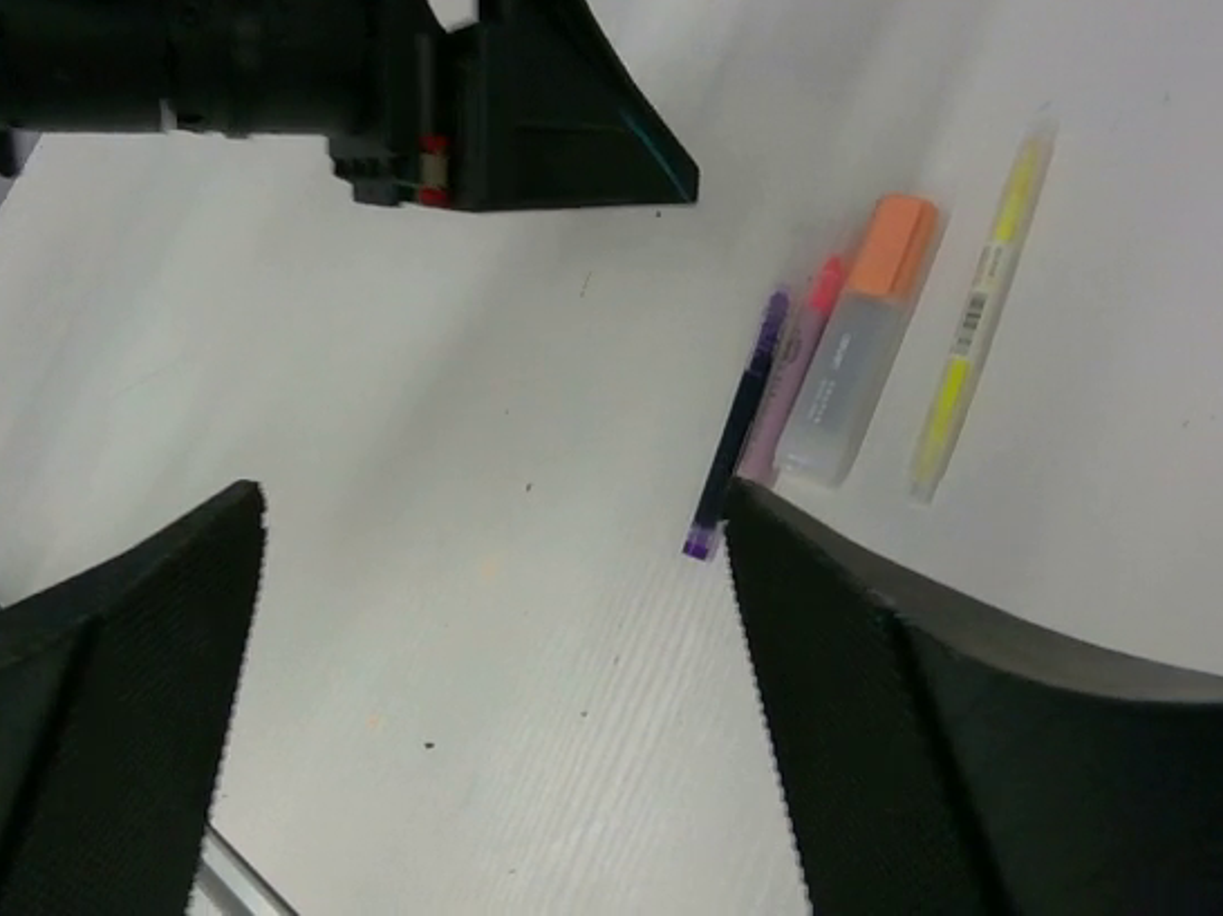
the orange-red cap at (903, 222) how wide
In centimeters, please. It measures about 2.2 cm.
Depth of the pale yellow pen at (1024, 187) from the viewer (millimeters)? The pale yellow pen at (1024, 187) sits about 325 mm away.
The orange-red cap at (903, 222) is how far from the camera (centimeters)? Depth: 33.1 cm.
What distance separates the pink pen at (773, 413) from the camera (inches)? It's roughly 13.4 in from the lens.
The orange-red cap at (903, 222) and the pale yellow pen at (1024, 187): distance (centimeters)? They're about 4.5 cm apart.
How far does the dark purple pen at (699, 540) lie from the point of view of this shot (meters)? Looks like 0.338 m.
